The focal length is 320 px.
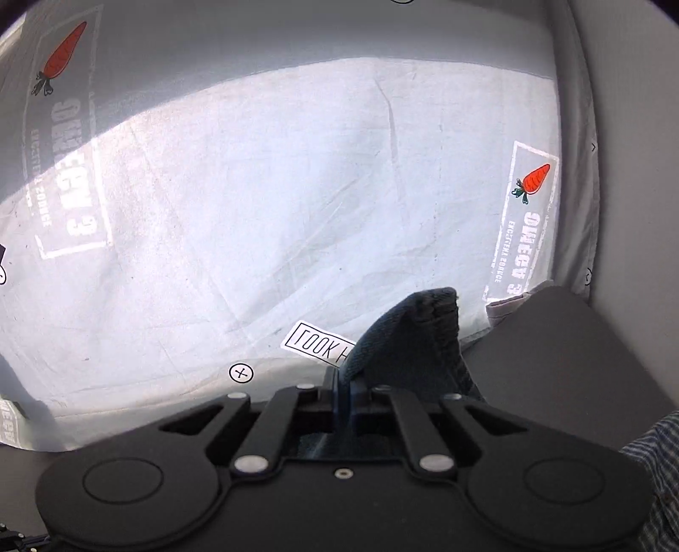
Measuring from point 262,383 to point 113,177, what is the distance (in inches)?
11.27

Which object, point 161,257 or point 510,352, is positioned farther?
point 510,352

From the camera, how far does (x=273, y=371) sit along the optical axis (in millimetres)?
376

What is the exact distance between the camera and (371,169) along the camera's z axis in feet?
0.943

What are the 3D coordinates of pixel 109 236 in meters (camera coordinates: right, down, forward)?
(-0.220, -0.055, 0.231)

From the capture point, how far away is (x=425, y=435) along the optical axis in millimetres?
68

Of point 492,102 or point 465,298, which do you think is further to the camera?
point 465,298

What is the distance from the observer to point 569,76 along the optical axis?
9.07 inches

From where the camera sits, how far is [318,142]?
10.20 inches

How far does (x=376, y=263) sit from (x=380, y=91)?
18.2 cm

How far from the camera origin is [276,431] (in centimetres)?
6.9

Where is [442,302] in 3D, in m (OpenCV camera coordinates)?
(0.050, 0.004, 0.158)

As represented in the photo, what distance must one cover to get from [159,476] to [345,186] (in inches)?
11.12

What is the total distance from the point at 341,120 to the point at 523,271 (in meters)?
0.318

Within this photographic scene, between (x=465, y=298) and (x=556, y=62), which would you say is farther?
(x=465, y=298)

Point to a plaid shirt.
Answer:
(658,459)

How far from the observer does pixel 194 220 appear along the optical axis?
10.19 inches

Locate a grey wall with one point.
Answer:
[637, 128]

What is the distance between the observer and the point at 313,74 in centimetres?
22.4
